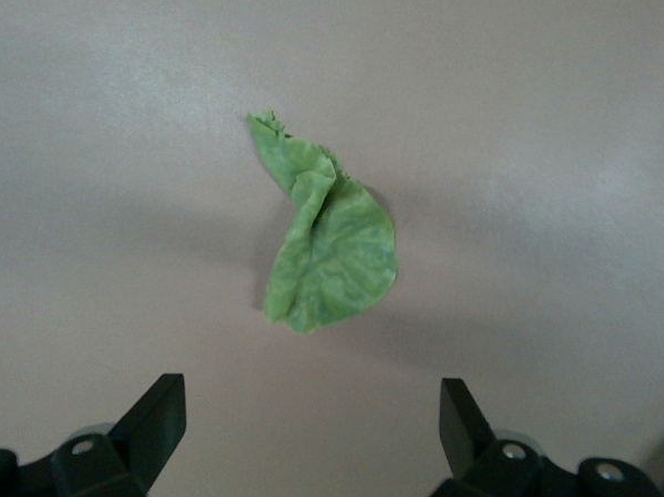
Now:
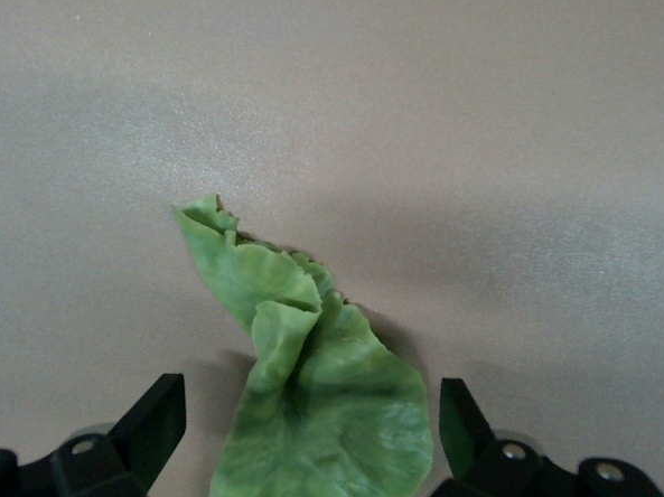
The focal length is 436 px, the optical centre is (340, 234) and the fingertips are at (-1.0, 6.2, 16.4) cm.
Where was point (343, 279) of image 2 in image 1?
[347, 165]
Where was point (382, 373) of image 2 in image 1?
[370, 216]
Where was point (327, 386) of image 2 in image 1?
[337, 223]
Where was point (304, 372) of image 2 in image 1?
[323, 216]
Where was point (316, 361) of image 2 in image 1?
[332, 208]
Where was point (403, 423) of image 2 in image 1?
[380, 252]
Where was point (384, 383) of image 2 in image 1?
[371, 224]
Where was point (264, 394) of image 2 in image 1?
[302, 225]
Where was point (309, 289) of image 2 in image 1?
[329, 166]
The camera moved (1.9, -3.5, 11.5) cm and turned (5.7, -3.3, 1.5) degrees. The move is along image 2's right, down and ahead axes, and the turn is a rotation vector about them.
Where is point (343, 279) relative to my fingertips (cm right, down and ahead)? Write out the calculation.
Same point in image 1: (347, 165)
Lens distortion: small
Corrected for the turn = (347, 165) rotated by (-5.7, 3.3, -1.5) degrees = (371, 208)
Parallax in y = 208 - 279 = -71 px
Pixels from centre = 208 - 234 = -26 px
Depth = (focal length * move down - pixels from centre * move ahead) / parallax = (436 * (-3.5) - (-26) * 11.5) / (-71) = (-1526 - (-299)) / (-71) = -1227 / (-71) = 17.3 cm
Right of the camera = (x - centre x) * depth / focal length = (343 - 340) * 17.3 / 436 = 0.1 cm
Down from the camera = (y - centre y) * depth / focal length = (279 - 234) * 17.3 / 436 = 1.8 cm
Offset = (right, down, depth) - fingertips = (0.1, 1.8, 17.3) - (-1.0, 6.2, 16.4) = (1.1, -4.4, 0.9) cm
Between the fingers? no
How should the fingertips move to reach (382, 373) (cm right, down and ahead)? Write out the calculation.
Same point in image 1: (370, 216)
Lens distortion: small
Corrected for the turn = (370, 216) rotated by (-5.7, 3.3, -1.5) degrees = (395, 258)
Parallax in y = 258 - 373 = -115 px
Pixels from centre = 258 - 234 = 24 px
Depth = (focal length * move down - pixels from centre * move ahead) / parallax = (436 * (-3.5) - 24 * 11.5) / (-115) = (-1526 - 276) / (-115) = -1802 / (-115) = 15.7 cm
Right of the camera = (x - centre x) * depth / focal length = (382 - 340) * 15.7 / 436 = 1.5 cm
Down from the camera = (y - centre y) * depth / focal length = (373 - 234) * 15.7 / 436 = 5.0 cm
Offset = (right, down, depth) - fingertips = (1.5, 5.0, 15.7) - (-1.0, 6.2, 16.4) = (2.5, -1.2, -0.7) cm
Between the fingers? maybe
